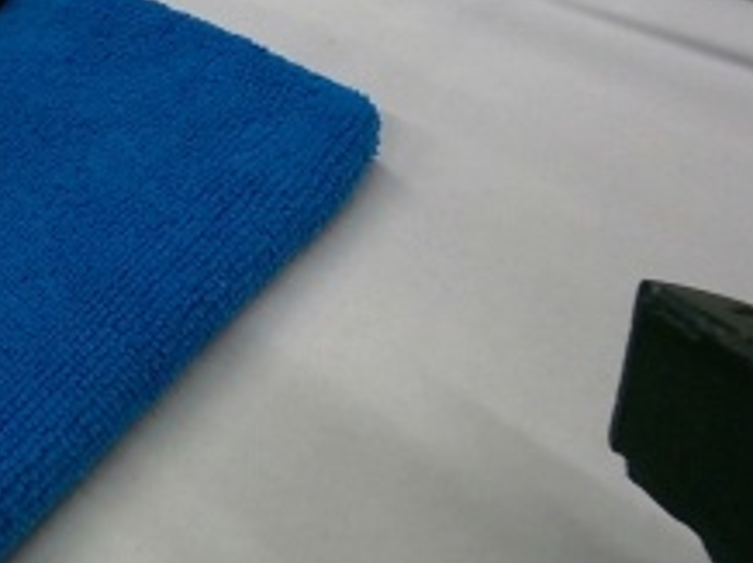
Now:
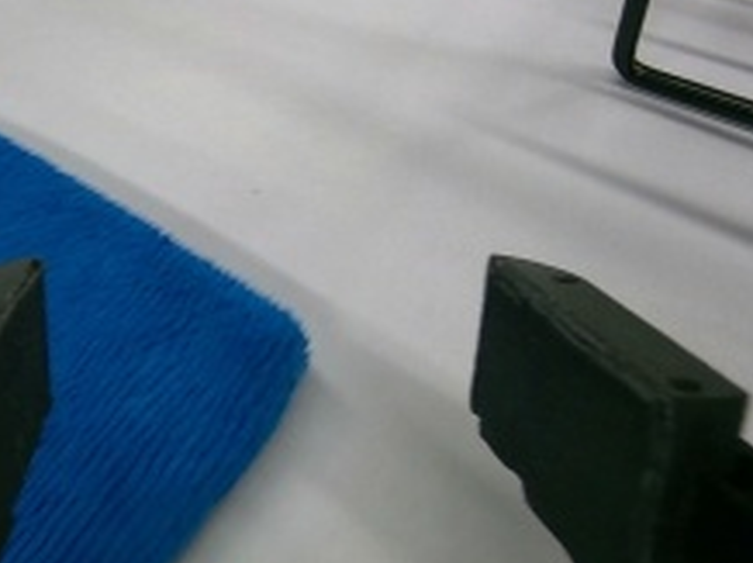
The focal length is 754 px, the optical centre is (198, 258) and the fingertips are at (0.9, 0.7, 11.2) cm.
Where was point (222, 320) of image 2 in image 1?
[310, 103]
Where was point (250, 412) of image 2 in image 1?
[333, 168]
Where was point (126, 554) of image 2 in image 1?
[230, 261]
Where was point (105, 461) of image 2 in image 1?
[212, 195]
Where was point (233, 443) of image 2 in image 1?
[319, 189]
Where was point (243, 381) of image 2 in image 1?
[327, 146]
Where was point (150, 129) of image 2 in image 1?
out of view
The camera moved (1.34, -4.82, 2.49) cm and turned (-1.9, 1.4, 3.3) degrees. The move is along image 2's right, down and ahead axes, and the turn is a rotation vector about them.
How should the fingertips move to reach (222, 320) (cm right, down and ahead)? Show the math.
In image 1: (310, 103)
Lens distortion: small
Corrected for the turn = (310, 103) rotated by (1.9, -1.4, -3.3) degrees = (282, 72)
Parallax in y = 72 - 320 = -248 px
Pixels from centre = 72 - 258 = -186 px
Depth = (focal length · move down - pixels from centre · move ahead) / parallax = (754 · (-4.82) - (-186) · 2.49) / (-248) = (-3634.28 - (-463.14)) / (-248) = -3171.14 / (-248) = 12.8 cm
Right of the camera = (x - centre x) · depth / focal length = (222 - 198) · 12.8 / 754 = 0.4 cm
Down from the camera = (y - centre y) · depth / focal length = (320 - 258) · 12.8 / 754 = 1.1 cm
From the fingertips = (right, down, depth) - fingertips = (0.4, 1.1, 12.8) - (0.9, 0.7, 11.2) = (-0.5, 0.4, 1.6) cm
Is that point where the fingertips would close? maybe
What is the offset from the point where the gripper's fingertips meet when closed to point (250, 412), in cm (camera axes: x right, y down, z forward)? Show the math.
In image 1: (333, 168)
Lens distortion: small
Corrected for the turn = (333, 168) rotated by (1.9, -1.4, -3.3) degrees = (309, 136)
Parallax in y = 136 - 412 = -276 px
Pixels from centre = 136 - 258 = -122 px
Depth = (focal length · move down - pixels from centre · move ahead) / parallax = (754 · (-4.82) - (-122) · 2.49) / (-276) = (-3634.28 - (-303.78)) / (-276) = -3330.5 / (-276) = 12.1 cm
Right of the camera = (x - centre x) · depth / focal length = (250 - 198) · 12.1 / 754 = 0.8 cm
Down from the camera = (y - centre y) · depth / focal length = (412 - 258) · 12.1 / 754 = 2.5 cm
From the fingertips = (right, down, depth) - fingertips = (0.8, 2.5, 12.1) - (0.9, 0.7, 11.2) = (-0.1, 1.8, 0.9) cm
Is that point where the fingertips would close? no
